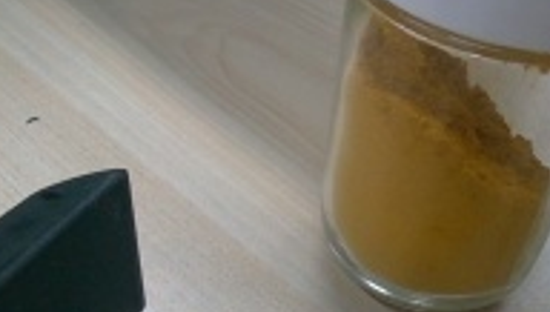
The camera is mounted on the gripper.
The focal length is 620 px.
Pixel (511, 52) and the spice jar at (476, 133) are 17mm apart.
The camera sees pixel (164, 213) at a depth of 165mm.
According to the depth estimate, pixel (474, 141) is 107mm from the camera.
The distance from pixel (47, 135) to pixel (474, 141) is 124mm.
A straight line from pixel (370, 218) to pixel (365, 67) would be 34mm long.
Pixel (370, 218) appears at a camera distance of 129mm.
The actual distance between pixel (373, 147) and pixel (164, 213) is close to 67mm.
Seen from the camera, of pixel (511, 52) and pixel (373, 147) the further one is pixel (373, 147).
